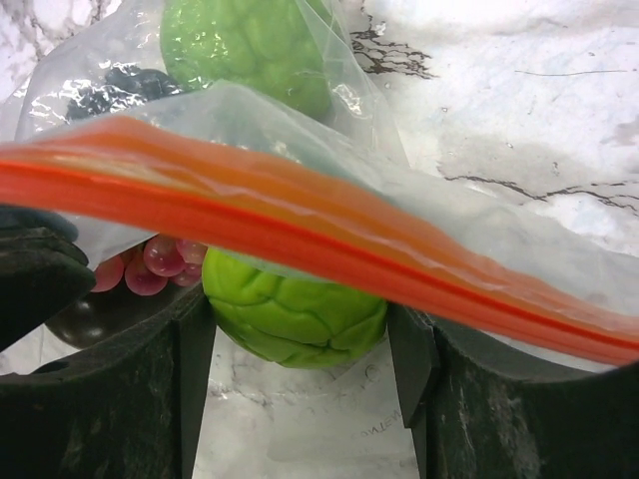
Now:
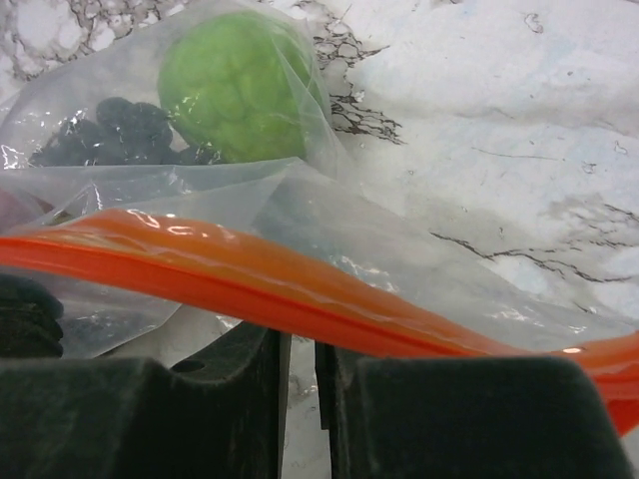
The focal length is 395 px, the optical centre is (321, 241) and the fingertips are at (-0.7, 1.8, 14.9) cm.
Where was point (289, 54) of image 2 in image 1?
out of view
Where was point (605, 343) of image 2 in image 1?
out of view
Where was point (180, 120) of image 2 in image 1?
[186, 80]
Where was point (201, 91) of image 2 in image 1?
[205, 44]
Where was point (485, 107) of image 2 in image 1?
[531, 19]
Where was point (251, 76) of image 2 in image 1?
[258, 19]
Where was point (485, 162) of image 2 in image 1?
[533, 86]
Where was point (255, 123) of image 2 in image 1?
[268, 75]
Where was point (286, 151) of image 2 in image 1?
[306, 105]
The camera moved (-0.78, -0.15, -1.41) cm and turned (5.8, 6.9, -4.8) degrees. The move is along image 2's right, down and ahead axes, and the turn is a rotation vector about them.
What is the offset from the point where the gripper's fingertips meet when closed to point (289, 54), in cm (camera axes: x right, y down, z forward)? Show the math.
Same point in image 1: out of view, so can't triangulate
Depth ≈ 16.2 cm
Right of the camera = (x - centre x) · depth / focal length = (289 - 321) · 16.2 / 395 = -1.3 cm
Down from the camera = (y - centre y) · depth / focal length = (54 - 241) · 16.2 / 395 = -7.7 cm
Offset = (right, down, depth) - fingertips = (-1.3, -7.7, 16.2) - (-0.7, 1.8, 14.9) = (-0.6, -9.5, 1.3) cm
Between the fingers? no
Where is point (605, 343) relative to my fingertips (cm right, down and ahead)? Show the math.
Same point in image 1: out of view, so can't triangulate
Depth ≈ 14.1 cm
Right of the camera ≈ 10.3 cm
Down from the camera ≈ 3.7 cm
Offset = (right, down, depth) - fingertips = (10.3, 3.7, 14.1) - (-0.7, 1.8, 14.9) = (11.0, 1.9, -0.8) cm
Between the fingers? no
